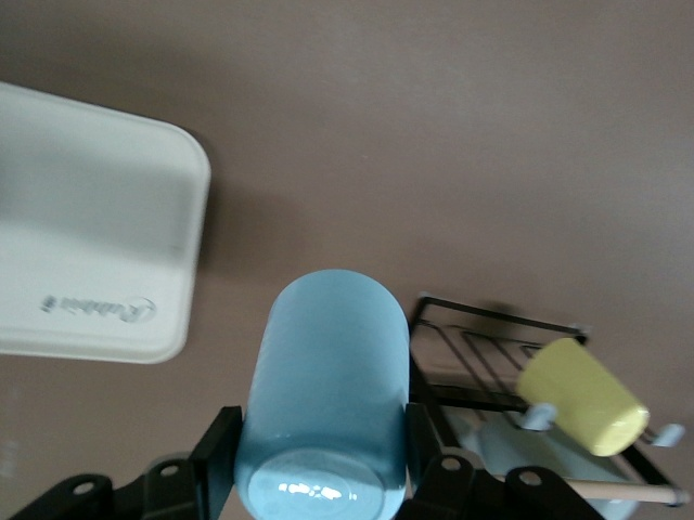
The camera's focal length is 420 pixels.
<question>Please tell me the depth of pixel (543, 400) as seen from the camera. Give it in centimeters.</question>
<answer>Approximately 37.8 centimeters.</answer>
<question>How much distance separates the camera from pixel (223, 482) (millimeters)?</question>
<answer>Pixel (223, 482) sits about 131 millimeters away.</answer>
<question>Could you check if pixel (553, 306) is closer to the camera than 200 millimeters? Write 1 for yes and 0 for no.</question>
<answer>0</answer>
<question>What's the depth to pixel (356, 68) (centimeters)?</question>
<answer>Roughly 32.3 centimeters from the viewpoint.</answer>
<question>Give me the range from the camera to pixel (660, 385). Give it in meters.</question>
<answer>0.593 meters.</answer>
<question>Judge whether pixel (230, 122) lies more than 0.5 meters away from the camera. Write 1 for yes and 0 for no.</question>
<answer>0</answer>
